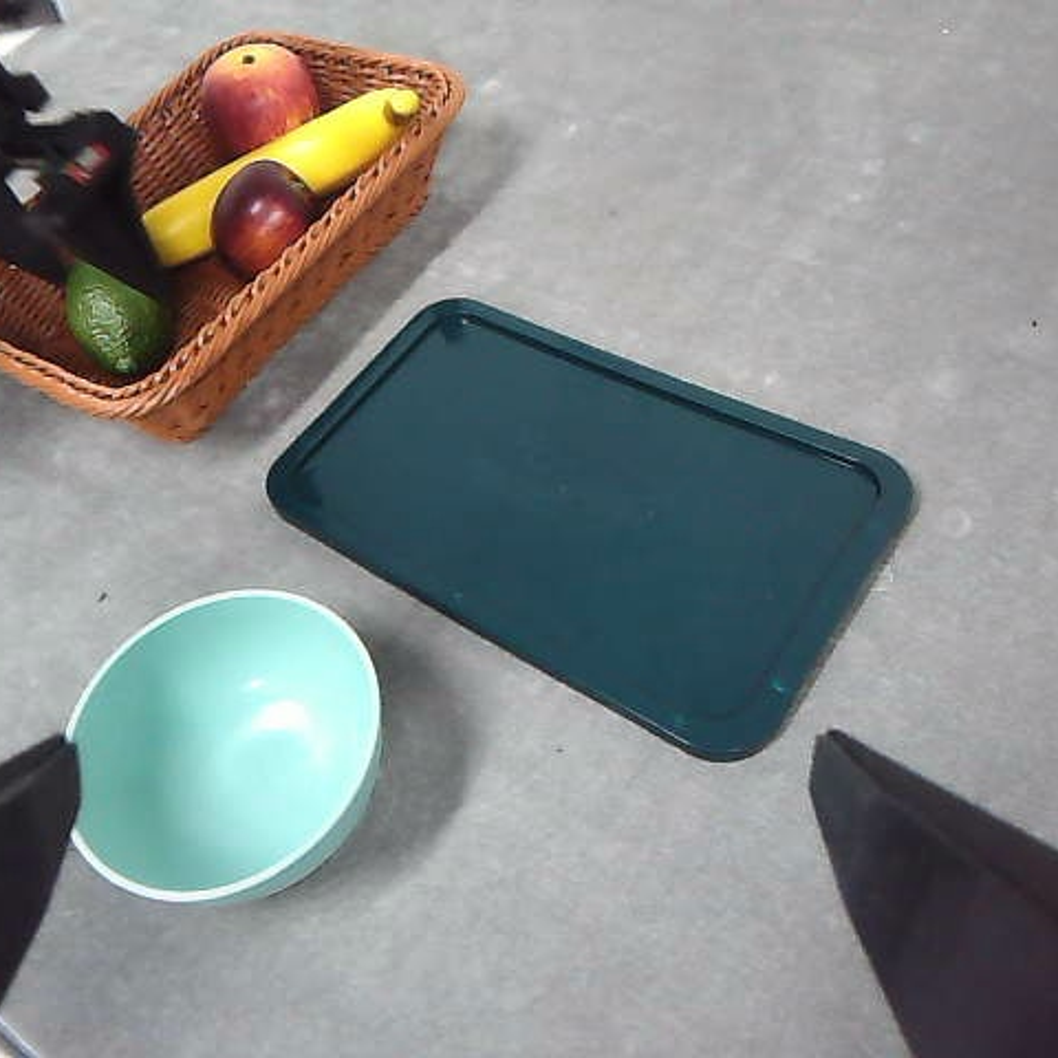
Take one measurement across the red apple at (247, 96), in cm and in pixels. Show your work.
Actual size ≈ 6.9 cm
Endpoints: (204, 120), (305, 67)
Size in pixels = √((305 − 204)² + (120 − 67)²) = 114 px
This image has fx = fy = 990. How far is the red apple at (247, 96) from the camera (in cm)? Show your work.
Depth = focal length × actual size / size in pixels = 990 × 6.9 / 114 = 59.9 cm
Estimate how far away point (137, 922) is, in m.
0.383
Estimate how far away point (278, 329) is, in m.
0.527
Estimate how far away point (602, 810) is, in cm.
37.3
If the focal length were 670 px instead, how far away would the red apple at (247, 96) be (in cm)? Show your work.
Depth = focal length × actual size / size in pixels = 670 × 6.9 / 114 = 40.6 cm
